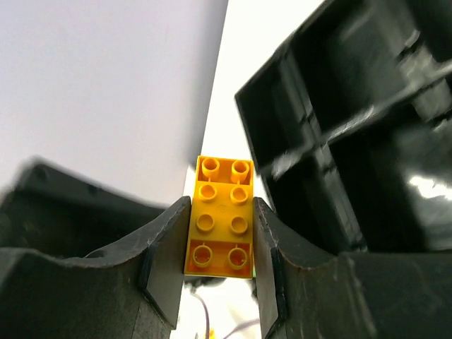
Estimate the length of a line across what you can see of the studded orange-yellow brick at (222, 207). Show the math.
Physical span ≈ 6.1 cm
Edges: (218, 276), (226, 158)
Span in the image = √((226 - 218)² + (276 - 158)²) = 118 px
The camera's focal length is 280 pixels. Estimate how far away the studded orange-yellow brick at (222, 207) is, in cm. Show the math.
Distance = focal length × physical span / span in the image = 280 × 6.1 / 118 = 14.5 cm
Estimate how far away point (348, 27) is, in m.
0.351
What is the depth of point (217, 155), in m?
0.665
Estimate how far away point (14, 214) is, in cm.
17.3
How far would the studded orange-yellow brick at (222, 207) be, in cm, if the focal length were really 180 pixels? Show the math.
Distance = focal length × physical span / span in the image = 180 × 6.1 / 118 = 9.3 cm
